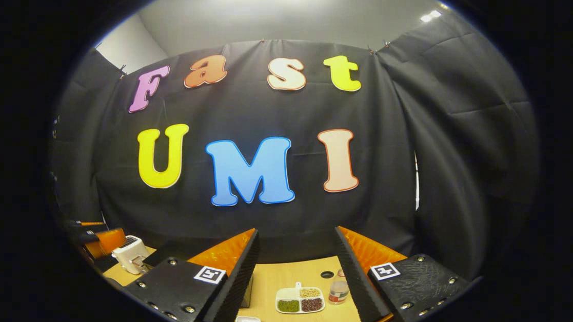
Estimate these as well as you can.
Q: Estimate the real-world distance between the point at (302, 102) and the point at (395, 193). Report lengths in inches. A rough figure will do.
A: Close to 24in.
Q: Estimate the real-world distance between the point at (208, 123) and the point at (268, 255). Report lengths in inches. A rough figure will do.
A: Close to 26in.
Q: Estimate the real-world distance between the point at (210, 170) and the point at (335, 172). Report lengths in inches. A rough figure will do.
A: Close to 19in.
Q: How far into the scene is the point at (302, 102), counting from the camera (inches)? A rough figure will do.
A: 25in or so.
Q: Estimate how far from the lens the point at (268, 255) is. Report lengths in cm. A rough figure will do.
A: It's 59cm away.
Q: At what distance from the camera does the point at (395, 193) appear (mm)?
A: Around 605mm.
